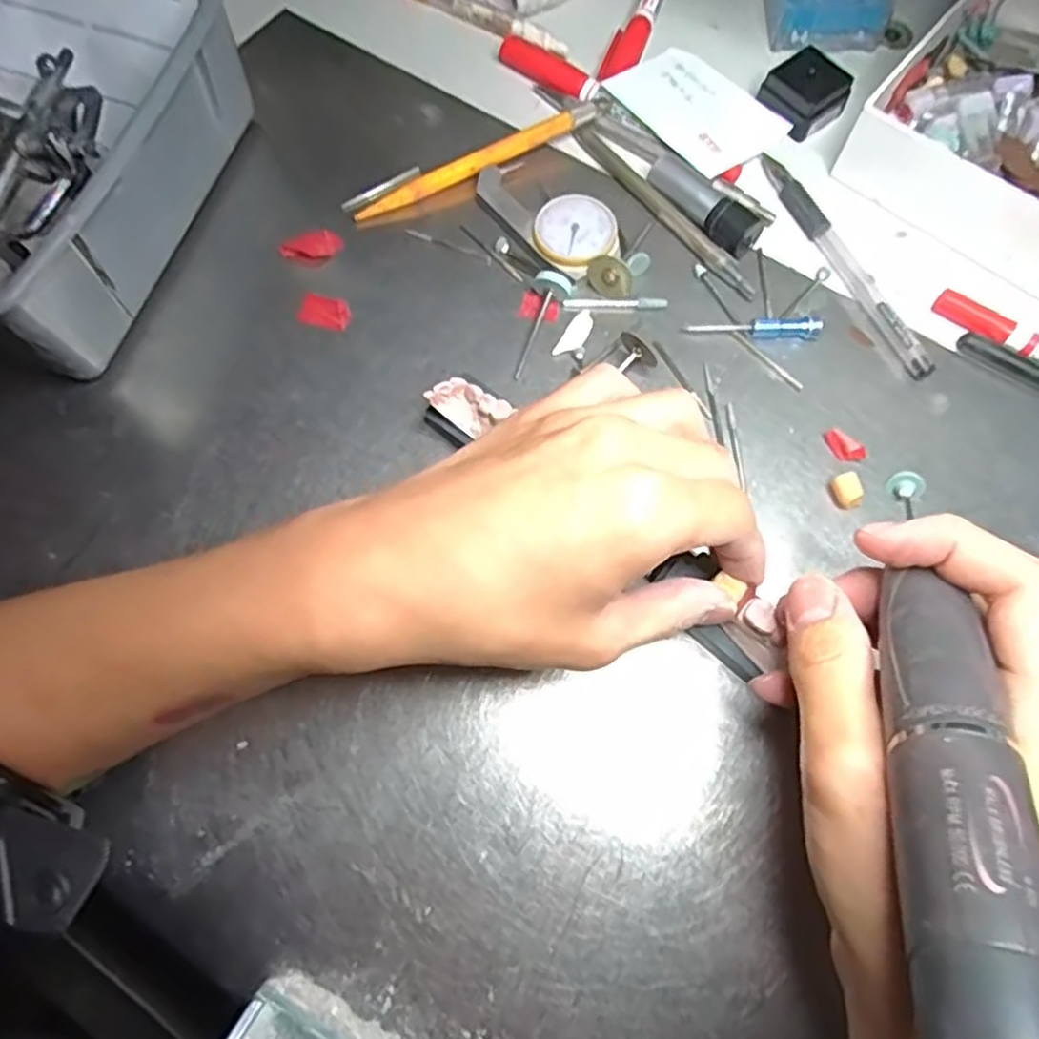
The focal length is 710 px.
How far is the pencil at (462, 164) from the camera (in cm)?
34.2
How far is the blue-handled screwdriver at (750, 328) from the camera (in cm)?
31.3
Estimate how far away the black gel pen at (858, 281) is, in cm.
32.5
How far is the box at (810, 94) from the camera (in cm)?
35.3
